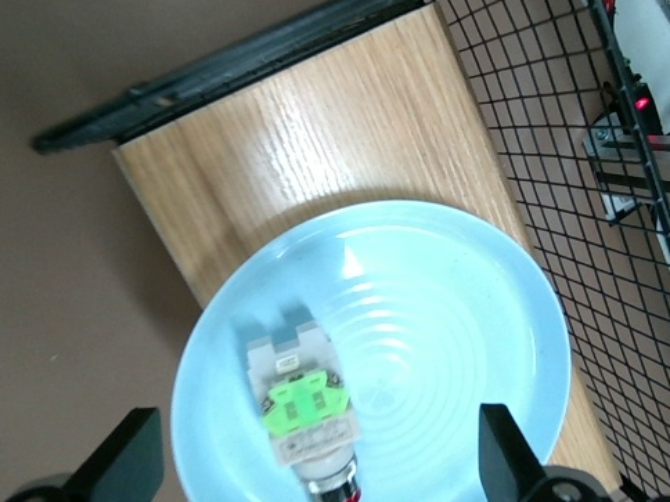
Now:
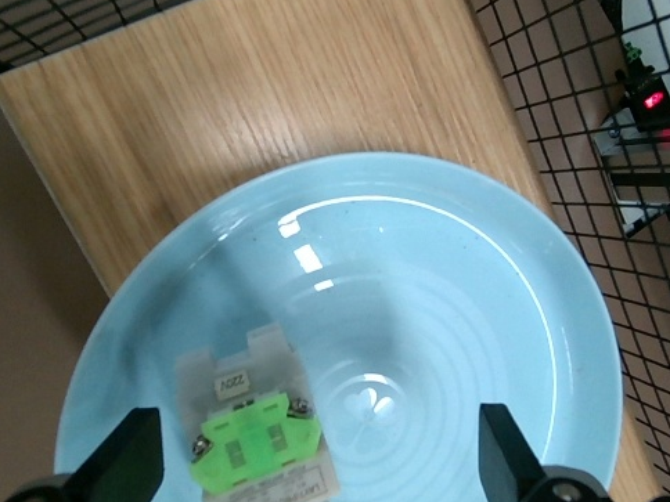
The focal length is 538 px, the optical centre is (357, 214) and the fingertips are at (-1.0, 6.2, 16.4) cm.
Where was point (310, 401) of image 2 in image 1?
[341, 374]
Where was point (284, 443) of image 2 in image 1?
[323, 404]
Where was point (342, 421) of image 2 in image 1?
[362, 387]
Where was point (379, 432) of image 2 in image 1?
[389, 394]
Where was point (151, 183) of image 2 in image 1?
[225, 218]
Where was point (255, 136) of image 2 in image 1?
[300, 182]
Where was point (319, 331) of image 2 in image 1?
[347, 322]
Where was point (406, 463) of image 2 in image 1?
[408, 417]
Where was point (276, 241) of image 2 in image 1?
[316, 258]
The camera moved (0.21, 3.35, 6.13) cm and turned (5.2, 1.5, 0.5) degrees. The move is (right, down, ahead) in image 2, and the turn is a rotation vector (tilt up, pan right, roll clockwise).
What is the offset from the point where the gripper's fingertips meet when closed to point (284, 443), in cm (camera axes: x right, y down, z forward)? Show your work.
Same point in image 1: (323, 404)
Lens distortion: small
With the camera's turn undone = (323, 404) rotated by (-5.2, -1.5, -0.5) degrees = (309, 462)
Disparity in x = 309 - 284 = 25 px
Pixels from centre = 309 - 357 = -48 px
Depth = (focal length * move right - pixels from centre * move ahead) / disparity = (538 * 0.21 - (-48) * 6.13) / 25 = (112.98 - (-294.24)) / 25 = 407.22 / 25 = 16.3 cm
Right of the camera = (x - centre x) * depth / focal length = (284 - 357) * 16.3 / 538 = -2.2 cm
Down from the camera = (y - centre y) * depth / focal length = (443 - 214) * 16.3 / 538 = 6.9 cm
Offset = (right, down, depth) - fingertips = (-2.2, 6.9, 16.3) - (-1.0, 6.2, 16.4) = (-1.2, 0.7, -0.1) cm
Is that point where the fingertips would close? yes
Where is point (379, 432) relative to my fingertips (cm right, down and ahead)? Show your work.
Same point in image 1: (389, 394)
Lens distortion: small
With the camera's turn undone = (389, 394) rotated by (-5.2, -1.5, -0.5) degrees = (378, 450)
Disparity in y = 450 - 432 = 18 px
Pixels from centre = 450 - 214 = 236 px
Depth = (focal length * move down - pixels from centre * move ahead) / disparity = (538 * 3.35 - 236 * 6.13) / 18 = (1802.3 - 1446.68) / 18 = 355.62 / 18 = 19.8 cm
Right of the camera = (x - centre x) * depth / focal length = (379 - 357) * 19.8 / 538 = 0.8 cm
Down from the camera = (y - centre y) * depth / focal length = (432 - 214) * 19.8 / 538 = 8.0 cm
Offset = (right, down, depth) - fingertips = (0.8, 8.0, 19.8) - (-1.0, 6.2, 16.4) = (1.8, 1.8, 3.4) cm
Is that point where the fingertips would close? no
